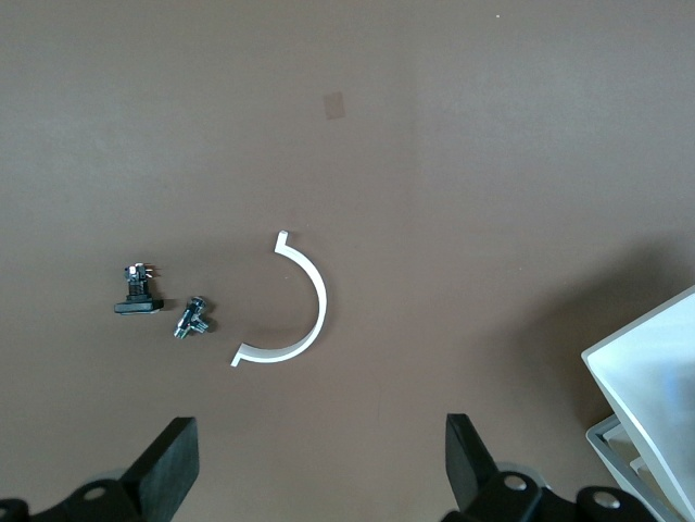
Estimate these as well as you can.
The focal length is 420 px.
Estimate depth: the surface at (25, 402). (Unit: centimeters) It's roughly 60.4 centimeters from the lens.
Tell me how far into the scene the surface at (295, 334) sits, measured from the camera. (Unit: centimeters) About 57.5 centimeters from the camera.
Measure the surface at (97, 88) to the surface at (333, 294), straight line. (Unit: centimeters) About 38.7 centimeters.
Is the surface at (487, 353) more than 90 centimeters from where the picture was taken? No
